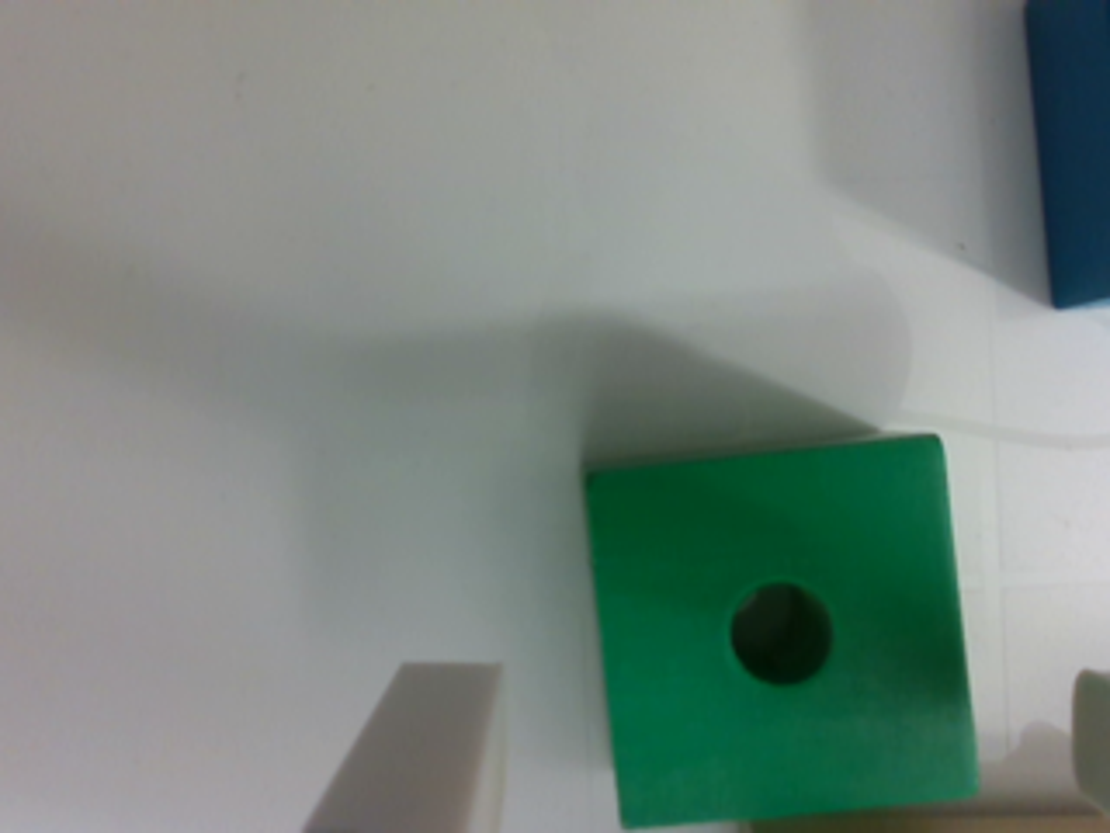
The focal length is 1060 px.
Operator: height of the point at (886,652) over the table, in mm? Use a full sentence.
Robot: Relative to the table, the height of the point at (886,652) is 30 millimeters.
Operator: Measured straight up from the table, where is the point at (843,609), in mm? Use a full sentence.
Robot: Measured up from the table, the point at (843,609) is at 30 millimeters.
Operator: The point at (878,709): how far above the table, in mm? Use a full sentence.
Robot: Relative to the table, the height of the point at (878,709) is 30 millimeters.
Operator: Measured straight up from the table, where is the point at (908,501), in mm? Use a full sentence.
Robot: The point at (908,501) is 30 millimeters above the table.
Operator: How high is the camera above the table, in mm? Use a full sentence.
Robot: The lens's height over the table is 206 millimeters.
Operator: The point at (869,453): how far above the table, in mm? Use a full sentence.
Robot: Relative to the table, the height of the point at (869,453) is 30 millimeters.
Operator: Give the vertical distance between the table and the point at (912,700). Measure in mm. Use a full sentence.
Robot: Measured up from the table, the point at (912,700) is at 30 millimeters.
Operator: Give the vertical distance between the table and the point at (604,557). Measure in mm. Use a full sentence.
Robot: Measured up from the table, the point at (604,557) is at 30 millimeters.
